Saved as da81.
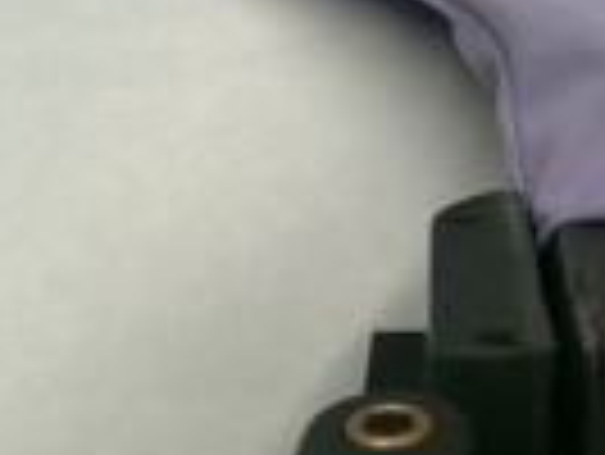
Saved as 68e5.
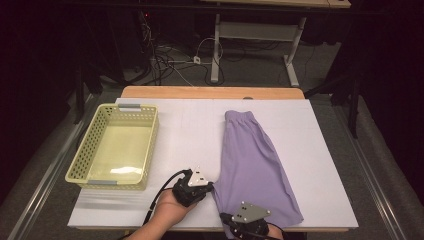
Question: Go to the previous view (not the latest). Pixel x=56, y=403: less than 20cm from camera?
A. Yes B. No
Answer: A

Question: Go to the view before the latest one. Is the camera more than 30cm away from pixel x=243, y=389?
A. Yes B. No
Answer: B

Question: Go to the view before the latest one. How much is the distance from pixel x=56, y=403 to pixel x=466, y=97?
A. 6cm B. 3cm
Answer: A

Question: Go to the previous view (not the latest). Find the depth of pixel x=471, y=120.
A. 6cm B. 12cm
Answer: B

